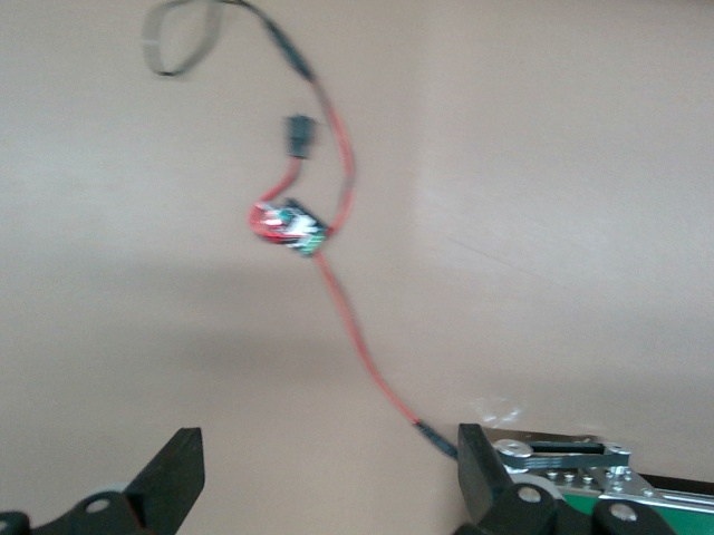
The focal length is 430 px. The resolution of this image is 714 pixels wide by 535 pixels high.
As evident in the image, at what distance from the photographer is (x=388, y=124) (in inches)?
15.68

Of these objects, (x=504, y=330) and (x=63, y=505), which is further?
(x=63, y=505)

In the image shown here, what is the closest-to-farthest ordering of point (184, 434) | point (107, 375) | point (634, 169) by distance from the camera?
1. point (184, 434)
2. point (634, 169)
3. point (107, 375)

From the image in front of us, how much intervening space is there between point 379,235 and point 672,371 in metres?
0.30

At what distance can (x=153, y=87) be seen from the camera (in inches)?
15.87

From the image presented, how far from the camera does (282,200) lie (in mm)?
405

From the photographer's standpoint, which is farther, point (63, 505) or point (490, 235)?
point (63, 505)

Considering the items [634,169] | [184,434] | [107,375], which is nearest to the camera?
[184,434]

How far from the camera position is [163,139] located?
40.6 cm

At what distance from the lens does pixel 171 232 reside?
1.351 ft

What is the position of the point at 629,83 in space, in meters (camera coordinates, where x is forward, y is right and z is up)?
(0.388, 0.244, 0.172)

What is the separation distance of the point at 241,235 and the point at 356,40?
0.21 meters

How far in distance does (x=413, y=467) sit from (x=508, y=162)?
0.30 meters

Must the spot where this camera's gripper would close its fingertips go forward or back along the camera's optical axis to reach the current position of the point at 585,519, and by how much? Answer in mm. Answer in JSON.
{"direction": "back", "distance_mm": 62}

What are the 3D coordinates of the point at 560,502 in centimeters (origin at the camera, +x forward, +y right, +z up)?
(10.6, 4.9, -5.7)

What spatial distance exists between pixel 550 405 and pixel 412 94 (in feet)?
1.05

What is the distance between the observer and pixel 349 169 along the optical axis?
402 millimetres

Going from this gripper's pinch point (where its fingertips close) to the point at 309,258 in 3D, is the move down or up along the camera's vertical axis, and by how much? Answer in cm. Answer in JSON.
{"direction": "up", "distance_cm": 7.6}

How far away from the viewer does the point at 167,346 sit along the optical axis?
41.9 cm

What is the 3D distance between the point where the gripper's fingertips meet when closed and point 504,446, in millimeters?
246

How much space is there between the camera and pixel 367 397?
0.41 meters

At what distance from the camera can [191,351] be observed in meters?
0.42

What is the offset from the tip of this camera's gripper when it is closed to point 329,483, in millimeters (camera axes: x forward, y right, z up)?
(258, -20, -145)

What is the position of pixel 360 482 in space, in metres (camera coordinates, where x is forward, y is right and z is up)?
(0.421, 0.000, -0.205)

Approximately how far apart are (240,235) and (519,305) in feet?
0.89

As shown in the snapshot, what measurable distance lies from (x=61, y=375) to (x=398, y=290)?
34.3 cm

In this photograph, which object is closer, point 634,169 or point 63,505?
point 634,169
